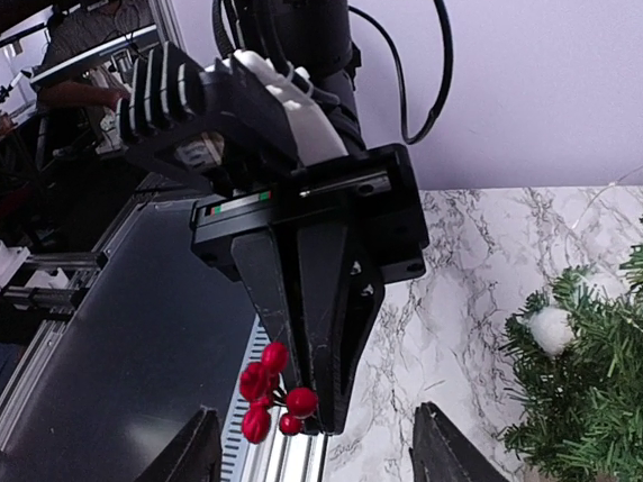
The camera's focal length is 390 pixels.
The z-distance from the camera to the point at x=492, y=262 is 0.565 m.
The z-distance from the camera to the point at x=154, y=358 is 0.524 m.
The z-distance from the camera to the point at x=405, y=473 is 0.358 m.
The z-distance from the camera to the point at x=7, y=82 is 2.514 m.
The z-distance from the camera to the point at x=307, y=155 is 0.151 m.
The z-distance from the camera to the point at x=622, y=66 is 0.535 m.
